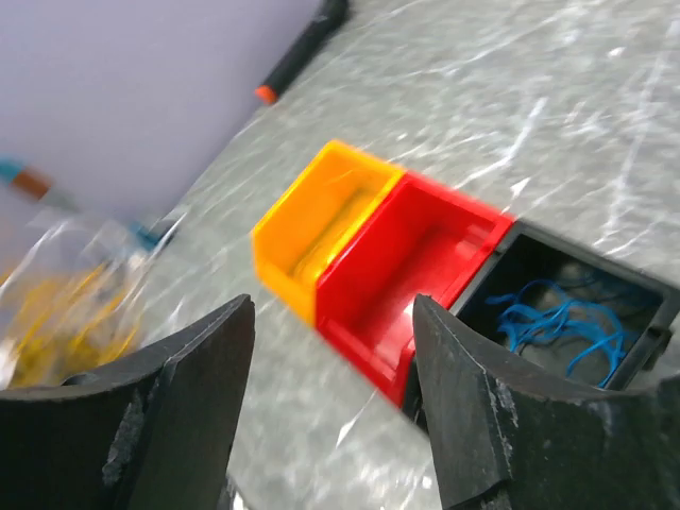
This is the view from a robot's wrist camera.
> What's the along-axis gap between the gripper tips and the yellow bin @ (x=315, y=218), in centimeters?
roughly 27.5 cm
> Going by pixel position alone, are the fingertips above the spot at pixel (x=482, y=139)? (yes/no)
no
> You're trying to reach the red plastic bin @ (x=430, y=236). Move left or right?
right
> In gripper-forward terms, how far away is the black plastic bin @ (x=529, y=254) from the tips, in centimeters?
roughly 13.8 cm
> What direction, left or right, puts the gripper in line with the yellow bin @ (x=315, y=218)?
left
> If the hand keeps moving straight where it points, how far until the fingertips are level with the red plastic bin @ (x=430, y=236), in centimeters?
roughly 22.1 cm
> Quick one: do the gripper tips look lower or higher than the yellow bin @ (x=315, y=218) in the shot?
lower
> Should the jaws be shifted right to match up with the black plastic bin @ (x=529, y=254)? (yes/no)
yes
